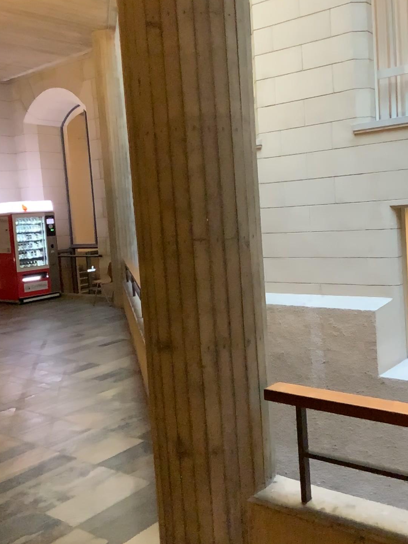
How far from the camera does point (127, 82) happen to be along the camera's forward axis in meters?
2.40

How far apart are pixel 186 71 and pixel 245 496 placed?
68.2 inches

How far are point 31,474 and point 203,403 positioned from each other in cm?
203

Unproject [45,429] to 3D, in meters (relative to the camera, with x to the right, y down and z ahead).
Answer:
(-1.22, 1.21, 4.67)

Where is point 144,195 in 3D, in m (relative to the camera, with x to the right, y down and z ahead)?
(-0.24, -0.31, 2.39)

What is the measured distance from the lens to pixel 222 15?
2.28 m

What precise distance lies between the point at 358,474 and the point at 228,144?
4.43ft

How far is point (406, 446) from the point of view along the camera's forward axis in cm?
211

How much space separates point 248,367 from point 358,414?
486mm

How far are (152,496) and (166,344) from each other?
1331 millimetres

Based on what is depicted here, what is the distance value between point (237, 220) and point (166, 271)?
35 centimetres

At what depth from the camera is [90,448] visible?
167 inches

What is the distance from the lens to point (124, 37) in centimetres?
238

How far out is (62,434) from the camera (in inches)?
179

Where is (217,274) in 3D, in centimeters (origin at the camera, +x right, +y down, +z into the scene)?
(5, 1, 236)

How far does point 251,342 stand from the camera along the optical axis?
8.12 ft

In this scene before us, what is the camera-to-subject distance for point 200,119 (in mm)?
2289

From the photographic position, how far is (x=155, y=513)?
8.82ft
